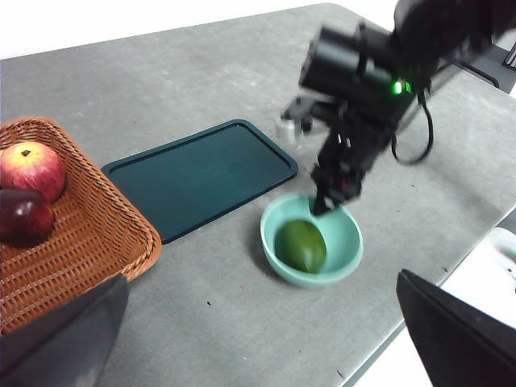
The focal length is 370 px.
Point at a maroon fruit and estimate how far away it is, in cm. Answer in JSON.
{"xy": [24, 218], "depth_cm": 38.8}
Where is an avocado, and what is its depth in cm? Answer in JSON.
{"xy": [300, 246], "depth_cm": 43.4}
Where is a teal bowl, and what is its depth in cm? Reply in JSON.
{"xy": [348, 243], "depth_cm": 45.0}
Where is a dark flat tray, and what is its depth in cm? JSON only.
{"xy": [202, 172], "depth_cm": 55.3}
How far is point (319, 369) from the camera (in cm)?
38.4
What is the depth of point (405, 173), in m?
0.628
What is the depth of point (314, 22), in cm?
103.0
